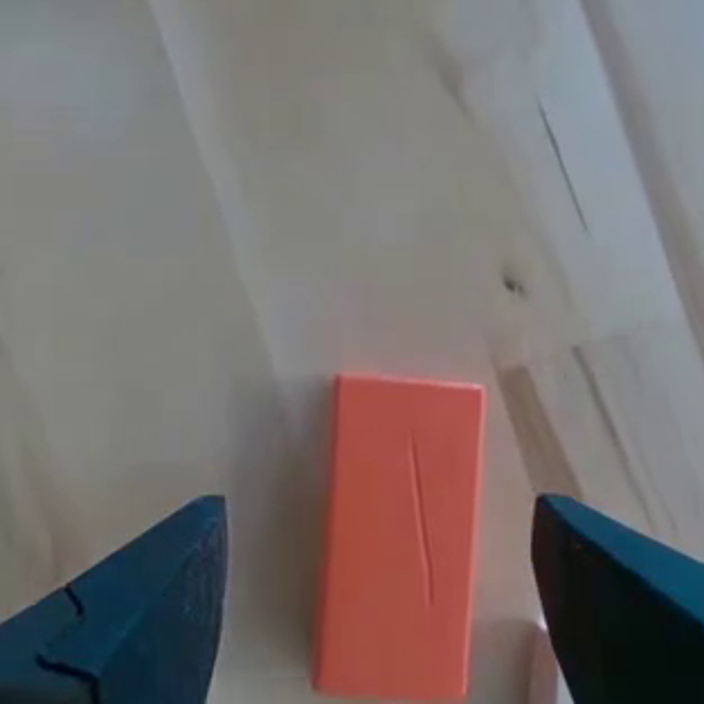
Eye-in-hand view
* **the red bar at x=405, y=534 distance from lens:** 14 centimeters
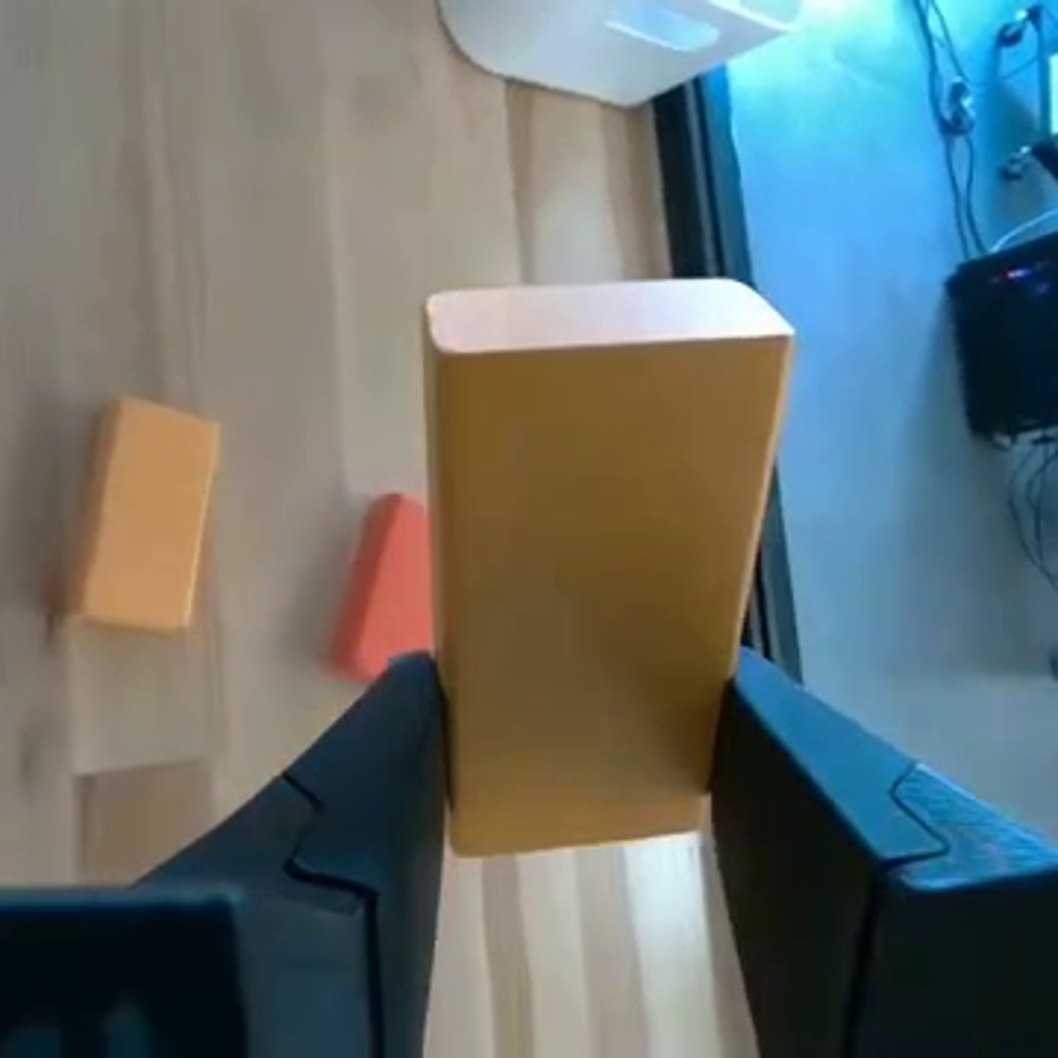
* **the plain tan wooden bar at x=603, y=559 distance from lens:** 9 centimeters
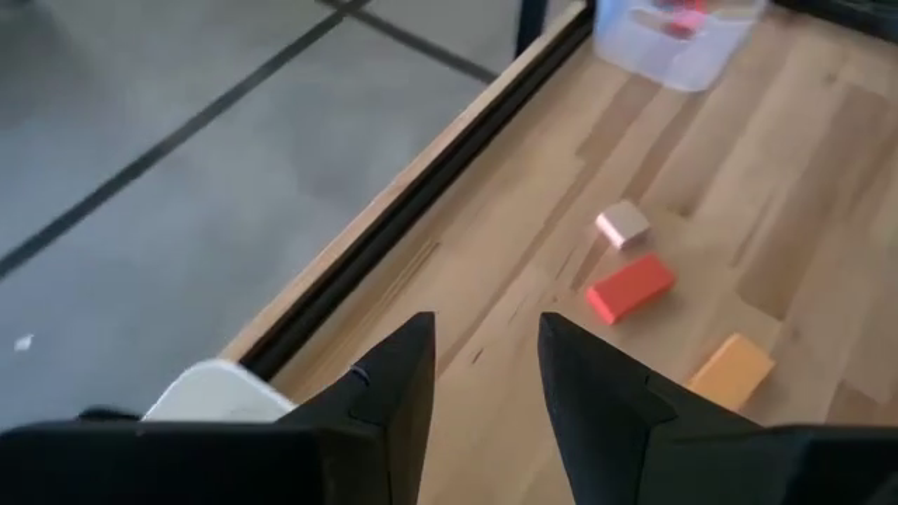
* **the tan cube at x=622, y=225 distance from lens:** 36 centimeters
